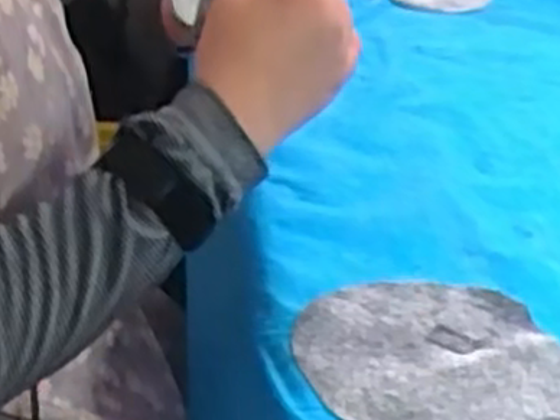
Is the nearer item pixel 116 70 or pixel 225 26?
pixel 225 26

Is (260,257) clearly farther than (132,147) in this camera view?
Yes

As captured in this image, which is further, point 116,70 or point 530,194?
point 116,70

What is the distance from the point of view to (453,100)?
3.060 ft

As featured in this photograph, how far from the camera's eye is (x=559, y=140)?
863 mm

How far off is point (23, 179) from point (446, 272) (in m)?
0.26

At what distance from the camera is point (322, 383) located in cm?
55.6

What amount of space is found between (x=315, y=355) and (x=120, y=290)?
0.11m

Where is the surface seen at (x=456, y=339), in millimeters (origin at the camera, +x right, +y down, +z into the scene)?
(97, 72, 594)

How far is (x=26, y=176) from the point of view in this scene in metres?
0.63

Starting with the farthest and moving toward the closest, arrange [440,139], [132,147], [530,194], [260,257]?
[440,139], [530,194], [260,257], [132,147]

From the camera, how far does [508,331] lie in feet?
1.99

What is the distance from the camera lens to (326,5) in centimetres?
61.1

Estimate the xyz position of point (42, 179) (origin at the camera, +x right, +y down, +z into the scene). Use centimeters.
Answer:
(-14.6, -1.9, 64.7)

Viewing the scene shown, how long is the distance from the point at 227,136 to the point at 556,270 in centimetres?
24.6

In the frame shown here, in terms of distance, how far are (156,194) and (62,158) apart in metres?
0.14

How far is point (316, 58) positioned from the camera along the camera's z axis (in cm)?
60.0

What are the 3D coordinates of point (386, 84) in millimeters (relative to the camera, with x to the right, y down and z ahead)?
(93, -110, 942)

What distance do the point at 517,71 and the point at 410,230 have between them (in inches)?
13.81

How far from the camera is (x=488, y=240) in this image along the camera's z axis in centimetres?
70.5

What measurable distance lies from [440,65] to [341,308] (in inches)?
17.94

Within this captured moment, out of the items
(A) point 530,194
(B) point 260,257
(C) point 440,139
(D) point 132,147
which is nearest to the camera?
(D) point 132,147

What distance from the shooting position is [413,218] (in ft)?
2.35
